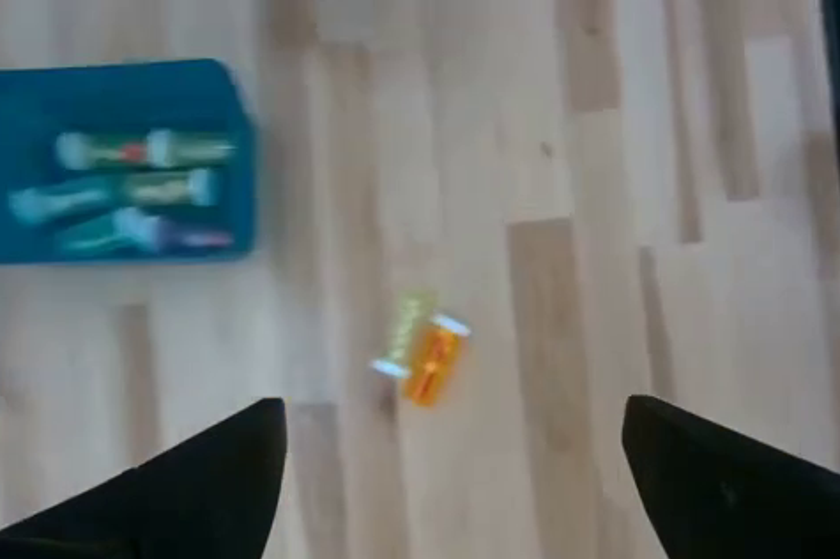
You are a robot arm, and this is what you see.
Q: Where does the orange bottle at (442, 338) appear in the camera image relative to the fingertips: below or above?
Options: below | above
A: above
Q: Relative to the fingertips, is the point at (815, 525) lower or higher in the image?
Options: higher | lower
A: lower
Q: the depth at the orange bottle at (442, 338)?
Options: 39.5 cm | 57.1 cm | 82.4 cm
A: 39.5 cm
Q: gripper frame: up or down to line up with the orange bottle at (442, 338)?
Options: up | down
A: down
